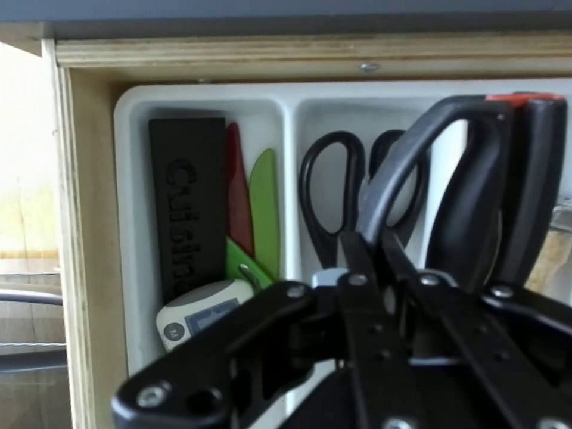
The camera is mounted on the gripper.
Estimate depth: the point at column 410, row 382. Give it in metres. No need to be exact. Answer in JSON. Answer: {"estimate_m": 0.08}
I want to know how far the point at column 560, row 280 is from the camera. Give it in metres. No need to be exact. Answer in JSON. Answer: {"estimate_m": 0.28}
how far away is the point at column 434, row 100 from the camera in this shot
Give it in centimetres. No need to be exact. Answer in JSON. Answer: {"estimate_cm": 24}
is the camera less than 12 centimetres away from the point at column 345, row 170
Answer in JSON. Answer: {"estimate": false}
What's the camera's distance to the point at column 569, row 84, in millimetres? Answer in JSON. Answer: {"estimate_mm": 233}
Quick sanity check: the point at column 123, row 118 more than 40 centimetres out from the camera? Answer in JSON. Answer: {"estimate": false}
